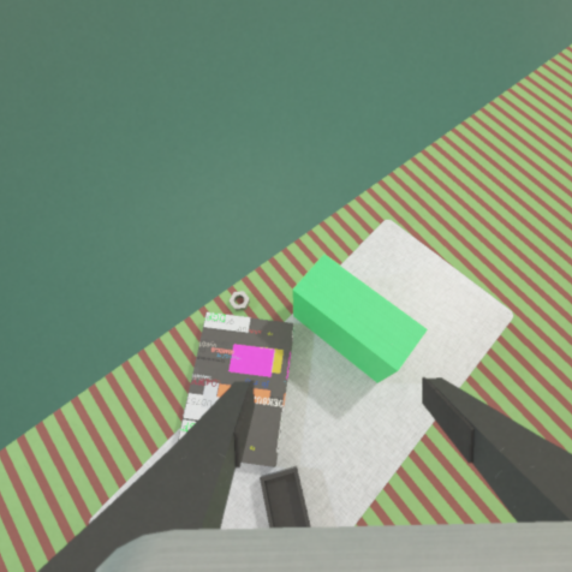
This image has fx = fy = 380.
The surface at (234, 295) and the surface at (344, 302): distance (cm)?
19cm

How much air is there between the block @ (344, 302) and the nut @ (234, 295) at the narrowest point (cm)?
7cm

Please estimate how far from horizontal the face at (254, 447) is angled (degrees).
0 degrees

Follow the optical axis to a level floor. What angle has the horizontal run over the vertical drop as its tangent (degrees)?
21 degrees

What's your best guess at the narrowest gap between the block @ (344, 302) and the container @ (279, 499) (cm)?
15cm

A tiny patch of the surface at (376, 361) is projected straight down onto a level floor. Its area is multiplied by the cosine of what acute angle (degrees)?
89 degrees

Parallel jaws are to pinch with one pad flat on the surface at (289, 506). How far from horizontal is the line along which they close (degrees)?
90 degrees

